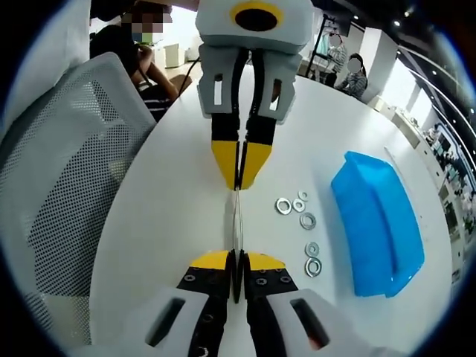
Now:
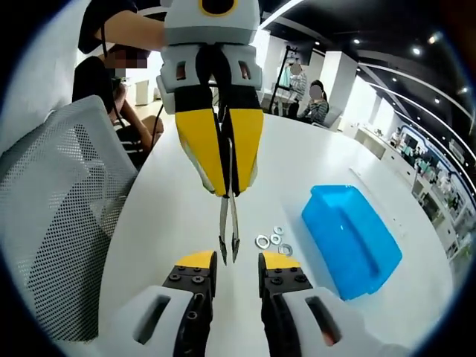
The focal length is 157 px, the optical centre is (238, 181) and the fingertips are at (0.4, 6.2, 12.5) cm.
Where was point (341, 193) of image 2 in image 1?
[375, 169]
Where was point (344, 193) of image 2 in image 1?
[379, 170]
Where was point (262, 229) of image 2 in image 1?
[285, 193]
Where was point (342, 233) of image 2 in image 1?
[370, 217]
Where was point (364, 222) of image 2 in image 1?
[395, 210]
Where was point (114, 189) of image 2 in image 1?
[131, 140]
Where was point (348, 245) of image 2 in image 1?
[374, 232]
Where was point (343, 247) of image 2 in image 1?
[369, 233]
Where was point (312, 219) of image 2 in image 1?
[341, 192]
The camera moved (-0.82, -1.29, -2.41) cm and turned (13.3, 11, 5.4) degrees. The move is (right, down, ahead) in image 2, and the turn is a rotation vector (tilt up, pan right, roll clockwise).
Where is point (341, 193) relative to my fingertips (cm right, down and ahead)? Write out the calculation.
In image 1: (375, 169)
Lens distortion: too large to triangulate
Estimated depth ≈ 23.0 cm
Right of the camera ≈ 17.7 cm
Down from the camera ≈ 2.1 cm
From the fingertips = (right, down, depth) - fingertips = (17.7, 2.1, 23.0) - (0.4, 6.2, 12.5) = (17.3, -4.1, 10.5) cm
Between the fingers? no
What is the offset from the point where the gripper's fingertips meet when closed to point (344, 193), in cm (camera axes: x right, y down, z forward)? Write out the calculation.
In image 1: (379, 170)
Lens distortion: too large to triangulate
Estimated depth ≈ 23.3 cm
Right of the camera ≈ 18.8 cm
Down from the camera ≈ 2.1 cm
From the fingertips = (right, down, depth) - fingertips = (18.8, 2.1, 23.3) - (0.4, 6.2, 12.5) = (18.4, -4.1, 10.8) cm
Between the fingers? no
